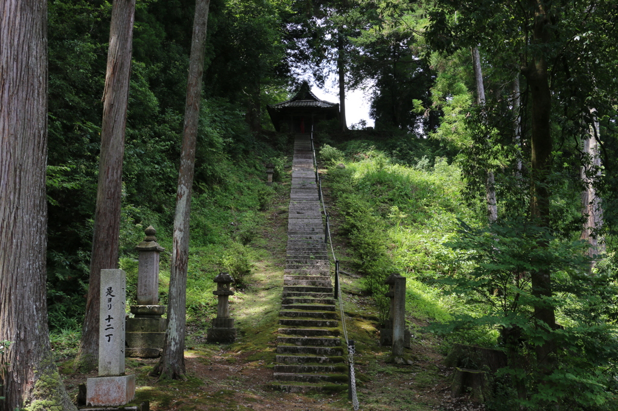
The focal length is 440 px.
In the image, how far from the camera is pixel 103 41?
43.1ft

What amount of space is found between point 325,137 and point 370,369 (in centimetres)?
2288

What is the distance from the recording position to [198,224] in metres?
14.9

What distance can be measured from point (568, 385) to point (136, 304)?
765 centimetres

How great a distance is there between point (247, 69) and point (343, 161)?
282 inches

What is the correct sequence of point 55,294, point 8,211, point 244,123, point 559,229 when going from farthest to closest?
point 244,123, point 55,294, point 559,229, point 8,211

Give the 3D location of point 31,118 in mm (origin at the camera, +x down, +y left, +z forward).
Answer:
(-969, 3088, 4848)

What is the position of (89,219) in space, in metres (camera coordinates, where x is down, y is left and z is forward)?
(0.30, 4.72, 9.36)

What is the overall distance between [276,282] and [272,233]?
3.79 metres

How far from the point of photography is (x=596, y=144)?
38.1 feet

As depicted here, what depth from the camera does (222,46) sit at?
22.6m

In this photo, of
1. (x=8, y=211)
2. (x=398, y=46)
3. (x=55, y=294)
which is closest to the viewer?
(x=8, y=211)

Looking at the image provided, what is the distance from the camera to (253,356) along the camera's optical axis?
28.3 feet

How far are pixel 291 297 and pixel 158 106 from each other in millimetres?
8462

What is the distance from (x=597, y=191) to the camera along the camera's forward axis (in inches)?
279

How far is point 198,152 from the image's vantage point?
1673cm

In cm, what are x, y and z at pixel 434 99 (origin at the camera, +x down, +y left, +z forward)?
(-337, -398, 1387)

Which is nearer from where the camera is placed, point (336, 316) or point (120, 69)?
point (120, 69)

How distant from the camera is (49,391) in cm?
457

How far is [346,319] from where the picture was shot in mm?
9914

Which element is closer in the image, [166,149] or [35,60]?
[35,60]

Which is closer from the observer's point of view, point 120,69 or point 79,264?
point 120,69

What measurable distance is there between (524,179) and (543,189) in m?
1.39
